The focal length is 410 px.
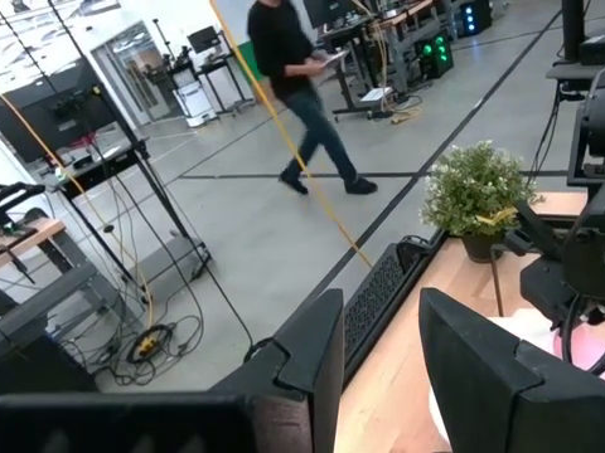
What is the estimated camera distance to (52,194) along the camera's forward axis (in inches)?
107.58

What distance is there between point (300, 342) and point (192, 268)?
3187 millimetres

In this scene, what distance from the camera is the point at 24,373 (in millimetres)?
2156

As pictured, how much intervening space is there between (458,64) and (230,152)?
3.162m

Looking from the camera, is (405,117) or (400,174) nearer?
(400,174)

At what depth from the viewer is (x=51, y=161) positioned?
2.529 metres

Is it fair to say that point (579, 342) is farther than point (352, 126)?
No

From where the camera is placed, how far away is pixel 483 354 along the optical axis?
0.067 m

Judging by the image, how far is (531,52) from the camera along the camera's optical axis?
4465 millimetres

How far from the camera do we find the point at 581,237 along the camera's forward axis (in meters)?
0.283

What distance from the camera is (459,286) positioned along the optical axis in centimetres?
70.8

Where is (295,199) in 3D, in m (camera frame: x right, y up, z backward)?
(-0.051, 0.231, -3.537)

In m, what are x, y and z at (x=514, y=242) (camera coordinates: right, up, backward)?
(0.235, -0.017, -0.430)

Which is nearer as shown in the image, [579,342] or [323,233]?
[579,342]

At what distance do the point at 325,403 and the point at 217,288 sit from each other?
279.0 cm

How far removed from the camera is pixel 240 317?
2393 millimetres

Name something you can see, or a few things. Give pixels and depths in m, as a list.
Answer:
- person (294, 87): 2.885 m

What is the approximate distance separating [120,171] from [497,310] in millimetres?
2693
